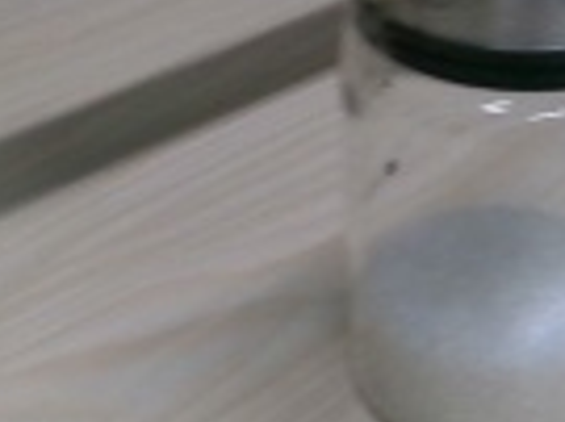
Which of these two is further from the camera: point (18, 73), point (64, 311)?
point (18, 73)
Is point (131, 252) farther from the camera than point (64, 382), or is it the other way around?
point (131, 252)
What depth does the camera see point (257, 282) at? Give it in centimeters. Digits only.
26
dist point (131, 252) to point (257, 282)? Give it in centimeters. Digits only.
4
What's the as-the-crow-flies distance from point (77, 18) to point (64, 311)? Give it in centimeters. Digits only.
17
Let me know the depth of point (228, 282). Give it in centimeters. Digits only.
26
What is the depth value of point (77, 18)? Give it in centimeters. Digits only.
38
